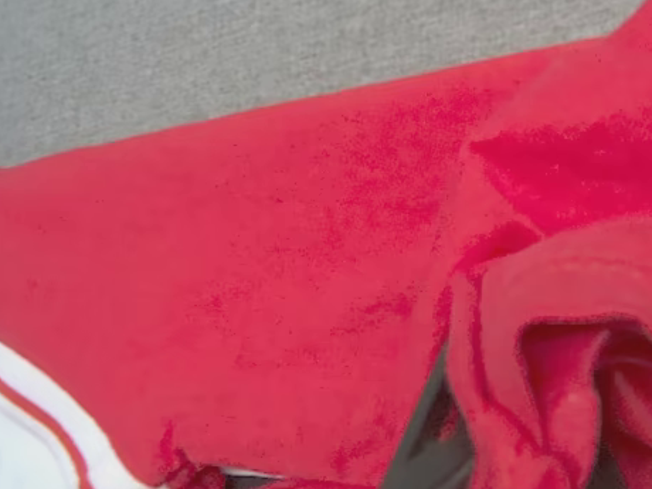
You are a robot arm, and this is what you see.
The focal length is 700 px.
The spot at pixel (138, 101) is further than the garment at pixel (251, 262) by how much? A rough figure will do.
2 in
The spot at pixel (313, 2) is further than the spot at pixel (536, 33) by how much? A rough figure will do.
2 in
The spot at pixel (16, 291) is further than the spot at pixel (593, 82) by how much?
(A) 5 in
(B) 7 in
A
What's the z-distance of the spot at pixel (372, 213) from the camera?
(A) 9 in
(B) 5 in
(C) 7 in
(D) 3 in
C
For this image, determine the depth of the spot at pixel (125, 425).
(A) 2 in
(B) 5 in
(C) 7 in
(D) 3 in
C
